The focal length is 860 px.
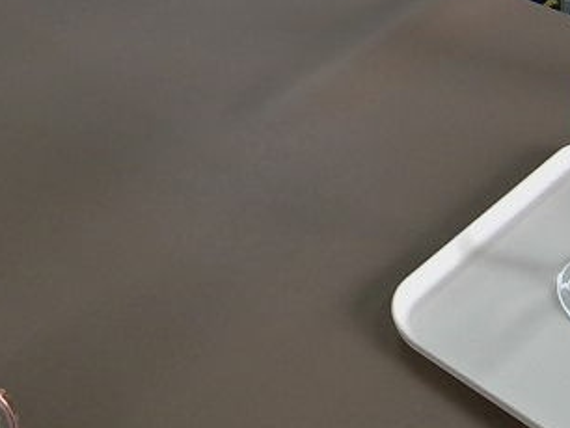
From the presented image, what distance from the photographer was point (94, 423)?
0.478 meters

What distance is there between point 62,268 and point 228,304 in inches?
4.80

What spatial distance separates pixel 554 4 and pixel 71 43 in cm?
48.4

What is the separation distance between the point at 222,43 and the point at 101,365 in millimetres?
353

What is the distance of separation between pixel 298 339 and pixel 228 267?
0.254 feet

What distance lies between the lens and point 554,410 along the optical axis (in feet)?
1.496

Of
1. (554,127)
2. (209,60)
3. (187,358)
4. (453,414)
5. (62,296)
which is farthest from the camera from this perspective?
(209,60)

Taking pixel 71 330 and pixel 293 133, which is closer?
pixel 71 330

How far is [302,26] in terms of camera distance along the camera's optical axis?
0.766 meters

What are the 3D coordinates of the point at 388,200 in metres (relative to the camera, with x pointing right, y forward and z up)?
(0.070, 0.588, 0.010)

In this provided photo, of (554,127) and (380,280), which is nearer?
(380,280)

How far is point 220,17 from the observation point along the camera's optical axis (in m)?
0.794

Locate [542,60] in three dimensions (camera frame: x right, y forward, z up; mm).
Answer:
(202, 686, 121)

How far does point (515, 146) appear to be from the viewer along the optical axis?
2.017 feet

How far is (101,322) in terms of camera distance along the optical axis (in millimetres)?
533

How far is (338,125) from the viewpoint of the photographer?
65.5 cm

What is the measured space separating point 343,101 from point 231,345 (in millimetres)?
248

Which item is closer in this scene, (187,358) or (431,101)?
(187,358)

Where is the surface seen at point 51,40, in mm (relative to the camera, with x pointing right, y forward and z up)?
(-221, 801, 165)

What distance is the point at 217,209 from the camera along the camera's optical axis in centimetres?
60.0

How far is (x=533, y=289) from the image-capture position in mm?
515

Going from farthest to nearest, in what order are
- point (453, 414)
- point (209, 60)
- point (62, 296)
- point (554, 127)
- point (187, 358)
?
point (209, 60), point (554, 127), point (62, 296), point (187, 358), point (453, 414)

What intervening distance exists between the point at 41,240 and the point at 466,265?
0.941 ft
